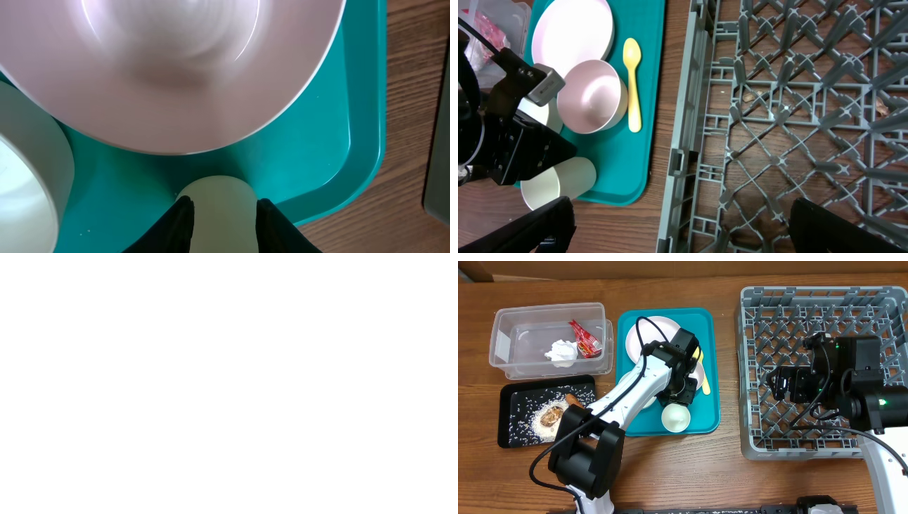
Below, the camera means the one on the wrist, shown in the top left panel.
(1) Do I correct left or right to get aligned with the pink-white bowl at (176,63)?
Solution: left
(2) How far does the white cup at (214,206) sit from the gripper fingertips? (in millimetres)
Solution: 27 mm
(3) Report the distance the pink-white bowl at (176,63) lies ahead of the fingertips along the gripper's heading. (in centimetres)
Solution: 4.8 cm
